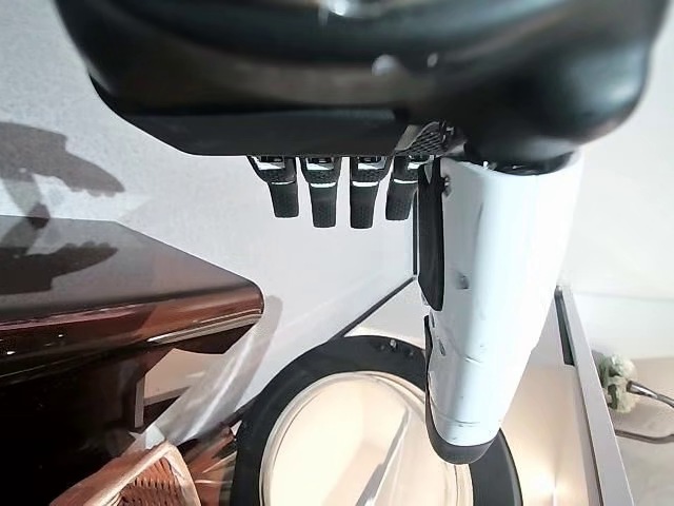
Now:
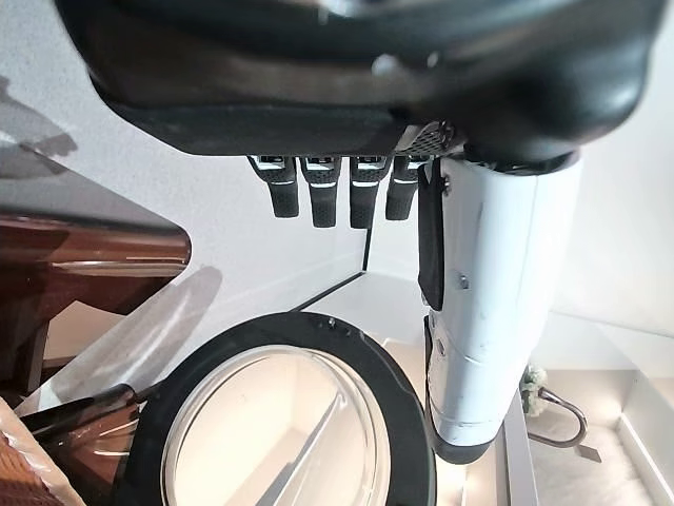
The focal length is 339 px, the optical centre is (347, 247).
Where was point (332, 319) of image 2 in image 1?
[393, 341]
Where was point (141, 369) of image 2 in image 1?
[224, 398]
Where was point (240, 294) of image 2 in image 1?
[301, 317]
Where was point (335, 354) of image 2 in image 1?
[400, 375]
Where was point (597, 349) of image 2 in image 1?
out of view
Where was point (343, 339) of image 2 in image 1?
[407, 360]
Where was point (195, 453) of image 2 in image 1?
[284, 477]
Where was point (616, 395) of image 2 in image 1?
out of view
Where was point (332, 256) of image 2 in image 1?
[382, 267]
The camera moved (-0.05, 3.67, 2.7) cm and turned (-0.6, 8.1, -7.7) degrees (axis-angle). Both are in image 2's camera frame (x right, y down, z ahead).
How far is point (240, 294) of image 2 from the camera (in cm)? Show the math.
In image 1: (301, 317)
Lens distortion: small
Corrected for the turn = (301, 317) rotated by (0.6, -8.1, 7.7) degrees = (242, 305)
Parallax in y = 305 - 294 = 11 px
Pixels from centre = 305 - 247 = 58 px
Depth = (focal length * move down - pixels from centre * move ahead) / parallax = (339 * 3.67 - 58 * 2.7) / 11 = (1244.13 - 156.6) / 11 = 1087.53 / 11 = 98.9 cm
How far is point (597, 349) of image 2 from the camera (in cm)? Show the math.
In image 1: out of view, so can't triangulate
Depth ~ 138.7 cm
